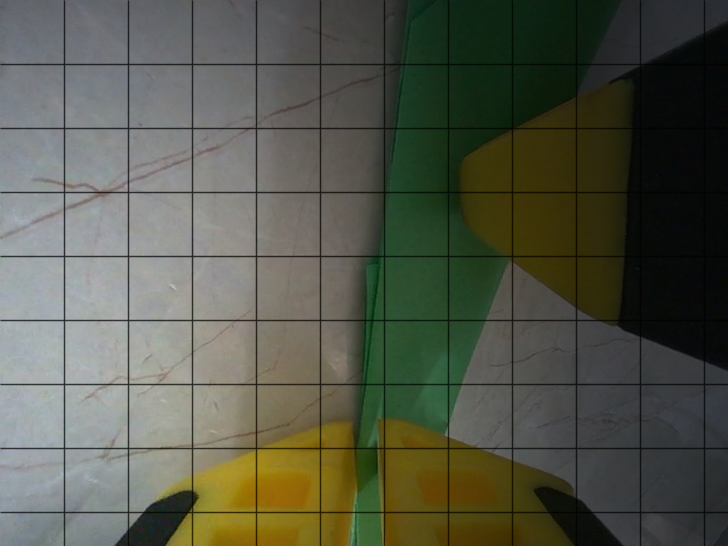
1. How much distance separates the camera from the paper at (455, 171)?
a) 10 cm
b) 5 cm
a)
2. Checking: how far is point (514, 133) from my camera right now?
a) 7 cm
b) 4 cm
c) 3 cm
a)
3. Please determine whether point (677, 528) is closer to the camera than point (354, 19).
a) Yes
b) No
b)
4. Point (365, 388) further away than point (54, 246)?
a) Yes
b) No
a)
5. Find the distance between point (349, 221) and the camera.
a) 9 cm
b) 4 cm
a)
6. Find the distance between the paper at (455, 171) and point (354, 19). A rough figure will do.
4 cm.
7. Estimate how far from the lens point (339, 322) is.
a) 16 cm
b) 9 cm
b)
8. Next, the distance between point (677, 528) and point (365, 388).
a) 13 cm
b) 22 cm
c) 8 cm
b)
